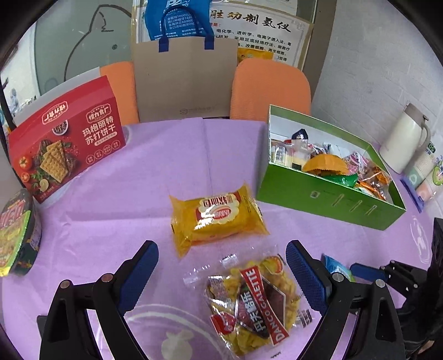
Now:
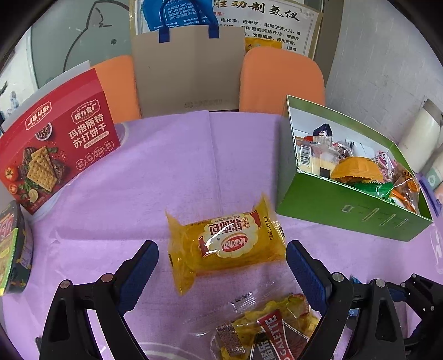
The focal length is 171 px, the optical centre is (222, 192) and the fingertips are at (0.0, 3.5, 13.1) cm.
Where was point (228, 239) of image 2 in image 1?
[216, 210]
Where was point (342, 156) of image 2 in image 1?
[313, 154]
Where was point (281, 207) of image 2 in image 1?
[260, 194]
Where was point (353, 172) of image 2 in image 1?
[320, 166]
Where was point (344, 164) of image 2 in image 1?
[313, 160]
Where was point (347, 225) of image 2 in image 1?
[320, 211]
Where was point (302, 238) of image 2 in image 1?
[278, 220]
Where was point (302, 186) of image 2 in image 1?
[275, 176]
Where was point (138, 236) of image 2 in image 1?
[143, 216]
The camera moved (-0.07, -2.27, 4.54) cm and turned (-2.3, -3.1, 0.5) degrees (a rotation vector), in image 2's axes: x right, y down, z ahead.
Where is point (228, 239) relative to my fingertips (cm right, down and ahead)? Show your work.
Same point in image 1: (216, 210)
Lens distortion: small
Corrected for the turn = (216, 210) rotated by (2.3, 3.1, -0.5) degrees = (225, 203)
Shift in y = 203 - 239 = -36 px
Pixels from centre = 203 - 192 = 11 px
Depth = (focal length * move down - pixels from centre * move ahead) / shift = (171 * (-2.27) - 11 * 4.54) / (-36) = (-388.17 - 49.94) / (-36) = -438.11 / (-36) = 12.2 cm
Right of the camera = (x - centre x) * depth / focal length = (228 - 222) * 12.2 / 171 = 0.4 cm
Down from the camera = (y - centre y) * depth / focal length = (239 - 192) * 12.2 / 171 = 3.4 cm
From the fingertips = (right, down, depth) - fingertips = (0.4, 3.4, 12.2) - (0.0, 3.5, 13.1) = (0.4, -0.1, -0.9) cm
Between the fingers? yes
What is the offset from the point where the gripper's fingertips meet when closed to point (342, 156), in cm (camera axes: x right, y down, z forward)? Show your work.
Same point in image 1: (313, 154)
Lens distortion: too large to triangulate
Estimated depth ~ 17.6 cm
Right of the camera ~ 15.4 cm
Down from the camera ~ -4.6 cm
From the fingertips = (right, down, depth) - fingertips = (15.4, -4.6, 17.6) - (0.0, 3.5, 13.1) = (15.4, -8.1, 4.5) cm
Between the fingers? no
